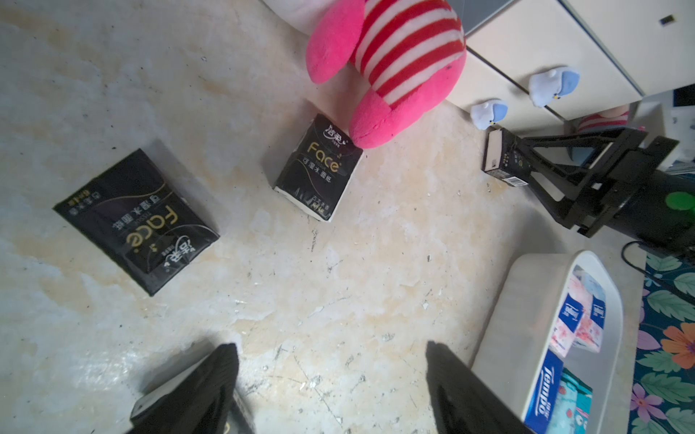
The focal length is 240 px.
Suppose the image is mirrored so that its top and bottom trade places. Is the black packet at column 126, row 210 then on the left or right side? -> left
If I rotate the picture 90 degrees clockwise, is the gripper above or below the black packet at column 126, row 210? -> below
